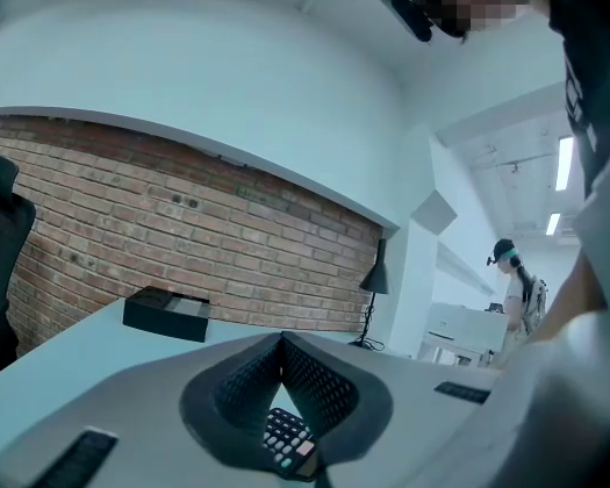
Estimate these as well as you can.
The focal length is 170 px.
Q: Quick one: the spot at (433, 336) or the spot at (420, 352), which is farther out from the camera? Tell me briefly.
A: The spot at (433, 336) is further away.
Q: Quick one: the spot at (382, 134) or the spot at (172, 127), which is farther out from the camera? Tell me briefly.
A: The spot at (382, 134) is further away.
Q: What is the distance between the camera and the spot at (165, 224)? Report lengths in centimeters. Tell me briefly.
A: It's about 53.7 cm away.
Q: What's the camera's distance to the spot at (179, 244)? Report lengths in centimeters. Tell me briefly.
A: Close to 56.1 cm.
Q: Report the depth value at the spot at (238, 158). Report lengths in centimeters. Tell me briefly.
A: Maybe 61.5 cm.
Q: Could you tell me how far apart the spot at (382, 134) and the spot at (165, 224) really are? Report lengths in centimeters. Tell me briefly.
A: That's roughly 127.3 cm.
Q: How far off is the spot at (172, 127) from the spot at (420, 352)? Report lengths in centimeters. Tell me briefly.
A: ~187.8 cm
